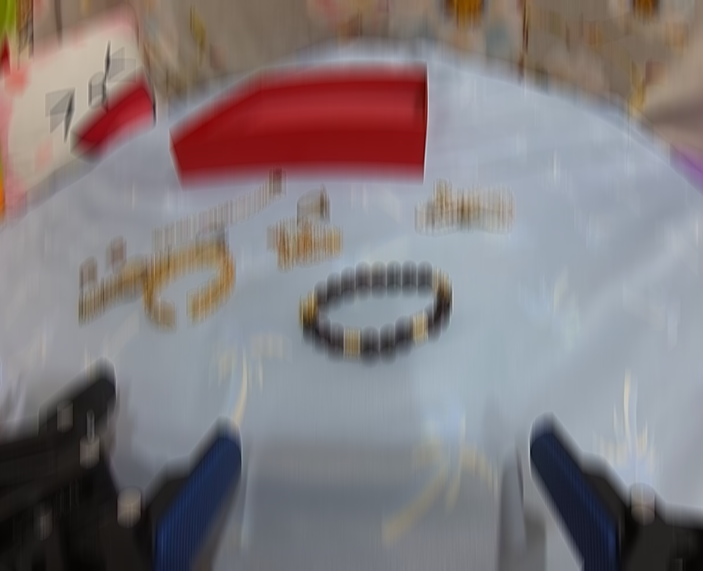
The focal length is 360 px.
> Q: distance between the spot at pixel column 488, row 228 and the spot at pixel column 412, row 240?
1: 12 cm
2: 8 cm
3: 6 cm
3: 6 cm
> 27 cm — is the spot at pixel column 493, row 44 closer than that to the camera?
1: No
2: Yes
1: No
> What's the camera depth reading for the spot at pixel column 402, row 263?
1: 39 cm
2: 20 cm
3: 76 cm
2: 20 cm
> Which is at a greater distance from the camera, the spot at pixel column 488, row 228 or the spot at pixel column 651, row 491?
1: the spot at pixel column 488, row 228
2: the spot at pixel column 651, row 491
1: the spot at pixel column 488, row 228
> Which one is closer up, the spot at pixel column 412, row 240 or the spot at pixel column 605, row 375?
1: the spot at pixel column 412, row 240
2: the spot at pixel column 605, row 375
2: the spot at pixel column 605, row 375
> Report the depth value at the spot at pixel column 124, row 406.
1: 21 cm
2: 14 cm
2: 14 cm
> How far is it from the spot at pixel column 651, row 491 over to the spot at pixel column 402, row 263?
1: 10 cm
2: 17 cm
2: 17 cm
